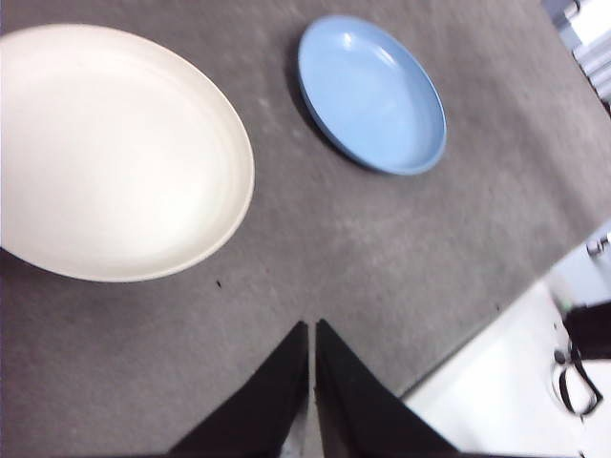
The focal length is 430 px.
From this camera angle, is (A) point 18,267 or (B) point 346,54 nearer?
(A) point 18,267

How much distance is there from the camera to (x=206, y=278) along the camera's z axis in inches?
12.92

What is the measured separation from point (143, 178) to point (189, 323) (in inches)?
4.51

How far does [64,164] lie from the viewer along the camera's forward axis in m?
0.303

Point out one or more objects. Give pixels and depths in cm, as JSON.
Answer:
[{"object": "tabletop", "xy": [382, 248], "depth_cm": 43.0}]

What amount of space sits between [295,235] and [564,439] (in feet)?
1.204

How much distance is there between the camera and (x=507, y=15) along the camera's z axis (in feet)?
2.653

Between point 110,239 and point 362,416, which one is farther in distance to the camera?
point 110,239

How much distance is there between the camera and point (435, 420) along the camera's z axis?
1.266 ft

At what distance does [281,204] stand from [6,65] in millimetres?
221

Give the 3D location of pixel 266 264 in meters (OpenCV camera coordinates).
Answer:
(-0.038, 0.029, 0.358)

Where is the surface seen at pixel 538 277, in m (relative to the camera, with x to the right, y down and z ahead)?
(0.285, 0.060, 0.549)

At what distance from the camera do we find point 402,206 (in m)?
0.468

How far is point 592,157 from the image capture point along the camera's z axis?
0.768m

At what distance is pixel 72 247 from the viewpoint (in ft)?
0.938

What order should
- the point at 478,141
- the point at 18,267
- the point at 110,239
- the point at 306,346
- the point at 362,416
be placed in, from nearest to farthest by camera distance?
the point at 362,416
the point at 306,346
the point at 18,267
the point at 110,239
the point at 478,141

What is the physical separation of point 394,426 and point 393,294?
35.1cm

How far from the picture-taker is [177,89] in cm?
36.4
